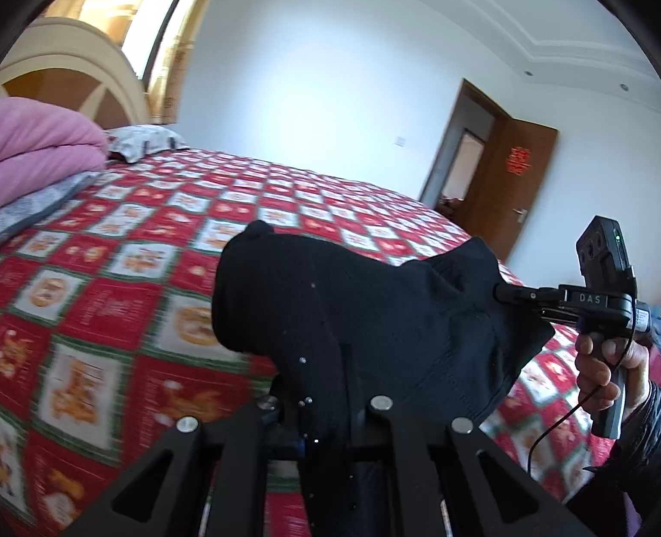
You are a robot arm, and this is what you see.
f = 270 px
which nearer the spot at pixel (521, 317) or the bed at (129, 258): spot at pixel (521, 317)
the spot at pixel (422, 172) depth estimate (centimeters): 251
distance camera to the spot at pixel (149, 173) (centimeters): 58
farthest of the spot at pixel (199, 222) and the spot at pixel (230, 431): spot at pixel (199, 222)
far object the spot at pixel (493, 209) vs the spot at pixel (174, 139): spot at pixel (493, 209)
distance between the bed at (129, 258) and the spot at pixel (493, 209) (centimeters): 315
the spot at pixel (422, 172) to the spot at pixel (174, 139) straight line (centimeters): 232
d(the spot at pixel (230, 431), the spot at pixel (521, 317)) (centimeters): 26
